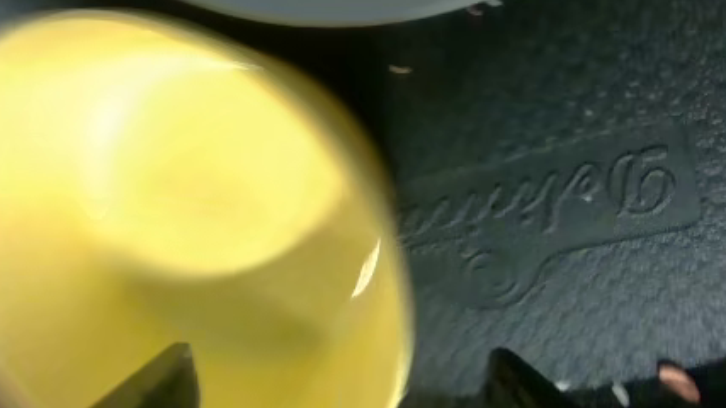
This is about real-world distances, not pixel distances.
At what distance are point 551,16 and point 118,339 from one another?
0.477ft

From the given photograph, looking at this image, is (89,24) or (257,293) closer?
(89,24)

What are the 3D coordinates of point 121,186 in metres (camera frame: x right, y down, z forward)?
(-0.073, -0.005, 0.164)

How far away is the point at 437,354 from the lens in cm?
16.7

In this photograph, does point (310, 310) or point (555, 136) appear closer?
point (555, 136)

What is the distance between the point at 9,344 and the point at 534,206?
0.143 m

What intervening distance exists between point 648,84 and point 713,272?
50mm

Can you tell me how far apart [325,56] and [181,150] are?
0.051 meters

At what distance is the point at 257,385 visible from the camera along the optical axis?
15.9cm

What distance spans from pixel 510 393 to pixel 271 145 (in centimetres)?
9.4

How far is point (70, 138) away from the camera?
0.143 m

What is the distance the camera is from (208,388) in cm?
15.9

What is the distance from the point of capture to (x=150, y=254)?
17.2 centimetres

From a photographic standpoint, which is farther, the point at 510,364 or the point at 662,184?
the point at 662,184

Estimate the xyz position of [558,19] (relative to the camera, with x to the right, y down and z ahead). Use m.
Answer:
(0.044, -0.042, 0.124)

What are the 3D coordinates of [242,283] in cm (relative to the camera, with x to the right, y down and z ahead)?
(-3.8, 2.5, 17.2)

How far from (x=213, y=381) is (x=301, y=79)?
3.54 inches

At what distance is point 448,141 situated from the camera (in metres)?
0.141

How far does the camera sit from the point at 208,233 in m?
0.169

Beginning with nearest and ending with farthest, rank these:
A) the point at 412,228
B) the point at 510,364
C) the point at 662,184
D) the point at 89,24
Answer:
the point at 510,364, the point at 89,24, the point at 662,184, the point at 412,228

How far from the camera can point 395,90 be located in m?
0.139

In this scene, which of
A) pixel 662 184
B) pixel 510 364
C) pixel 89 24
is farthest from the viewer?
pixel 662 184

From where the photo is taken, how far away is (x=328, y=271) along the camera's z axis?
0.524ft
